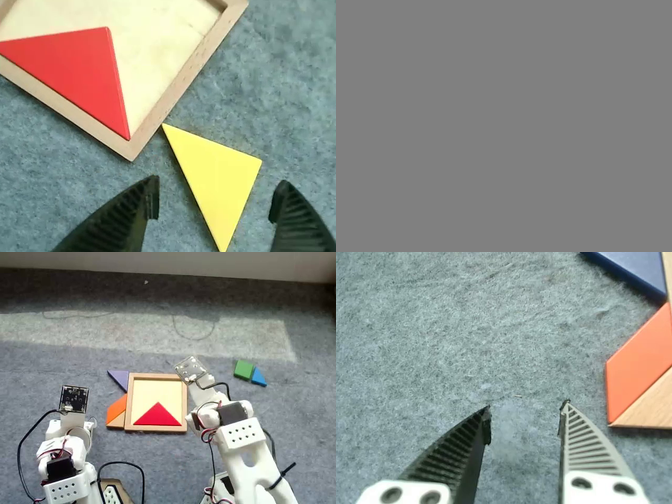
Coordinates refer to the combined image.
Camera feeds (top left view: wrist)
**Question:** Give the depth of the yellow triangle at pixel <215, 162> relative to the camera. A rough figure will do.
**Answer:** Measured from the camera, the yellow triangle at pixel <215, 162> is 17 cm away.

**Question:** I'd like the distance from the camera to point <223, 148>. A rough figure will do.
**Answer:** From the viewpoint of this photo, point <223, 148> is 17 cm away.

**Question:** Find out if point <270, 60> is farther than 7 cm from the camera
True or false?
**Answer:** true

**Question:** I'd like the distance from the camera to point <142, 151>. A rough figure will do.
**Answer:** The camera sees point <142, 151> at a depth of 17 cm.

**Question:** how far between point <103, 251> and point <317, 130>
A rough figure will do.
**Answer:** The distance separating point <103, 251> and point <317, 130> is roughly 15 cm.

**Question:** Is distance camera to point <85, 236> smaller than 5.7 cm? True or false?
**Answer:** false

